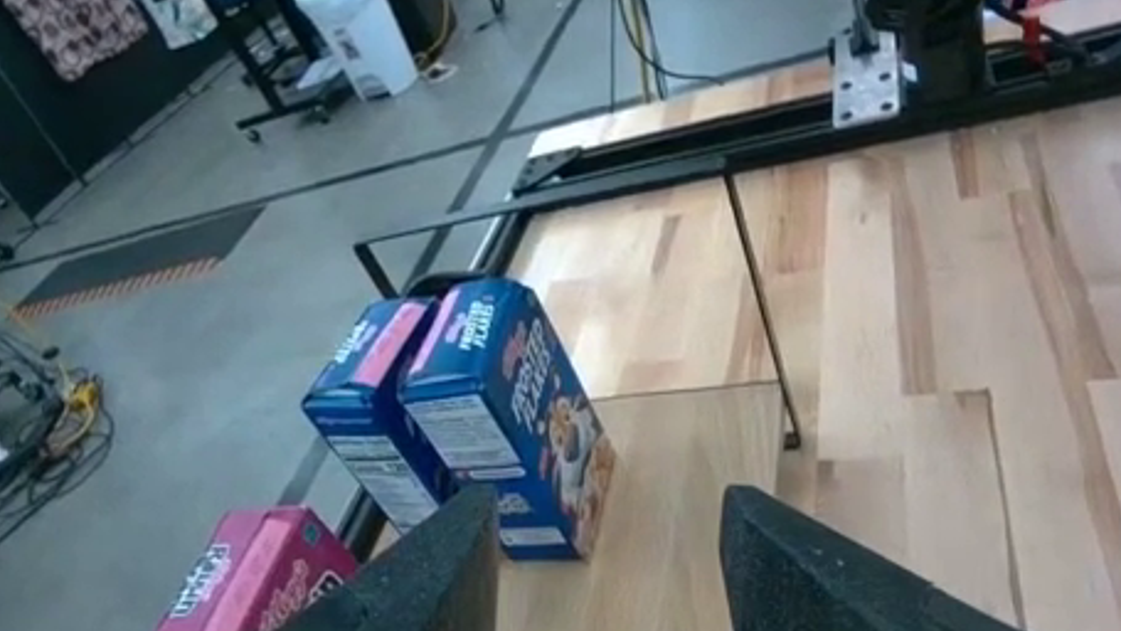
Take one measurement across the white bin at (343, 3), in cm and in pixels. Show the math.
Real size ≈ 35.3 cm
Edges: (333, 50), (391, 12)
Apparent size = √((391 − 333)² + (50 − 12)²) = 69 px
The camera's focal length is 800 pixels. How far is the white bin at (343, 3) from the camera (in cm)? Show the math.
Distance = focal length × real size / apparent size = 800 × 35.3 / 69 = 409.3 cm
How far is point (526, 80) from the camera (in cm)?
369.9
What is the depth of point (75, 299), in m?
3.83
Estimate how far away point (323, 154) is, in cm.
401.4
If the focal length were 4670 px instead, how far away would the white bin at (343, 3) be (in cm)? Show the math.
Distance = focal length × real size / apparent size = 4670 × 35.3 / 69 = 2389.1 cm
